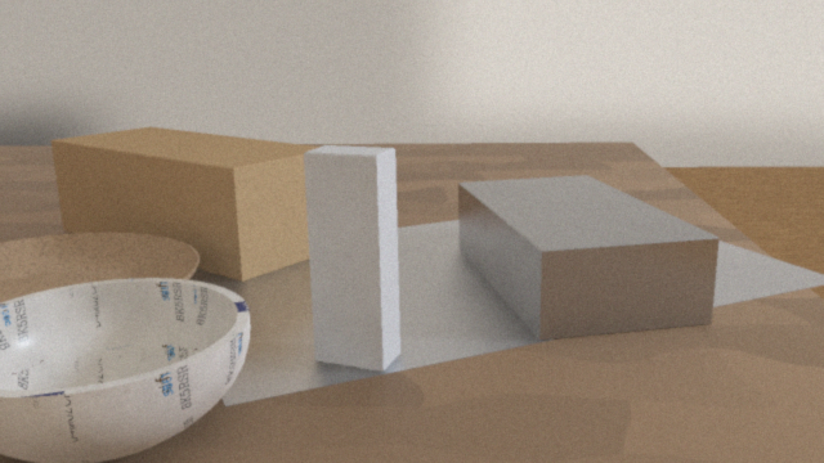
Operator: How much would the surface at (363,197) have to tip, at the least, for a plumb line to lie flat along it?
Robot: 0°.
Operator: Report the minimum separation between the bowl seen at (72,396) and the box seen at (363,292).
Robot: 4 centimetres.
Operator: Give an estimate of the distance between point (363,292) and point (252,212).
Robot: 17 centimetres.
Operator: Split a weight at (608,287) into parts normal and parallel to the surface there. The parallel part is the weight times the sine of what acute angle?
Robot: 90°.
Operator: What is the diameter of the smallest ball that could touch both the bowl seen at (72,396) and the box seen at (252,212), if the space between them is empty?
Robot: 12 centimetres.
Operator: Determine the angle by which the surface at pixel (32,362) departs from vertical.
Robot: 39°.
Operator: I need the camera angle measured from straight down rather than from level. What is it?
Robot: 75°.
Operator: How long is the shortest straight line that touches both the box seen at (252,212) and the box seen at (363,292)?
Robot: 13 centimetres.
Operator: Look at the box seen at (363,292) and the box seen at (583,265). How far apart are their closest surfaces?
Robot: 8 centimetres.
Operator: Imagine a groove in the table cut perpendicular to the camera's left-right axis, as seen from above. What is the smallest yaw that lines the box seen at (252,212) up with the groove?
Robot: 51°.
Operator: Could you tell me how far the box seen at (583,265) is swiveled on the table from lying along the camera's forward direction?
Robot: 10°.
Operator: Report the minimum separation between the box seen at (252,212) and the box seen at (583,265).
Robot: 9 centimetres.
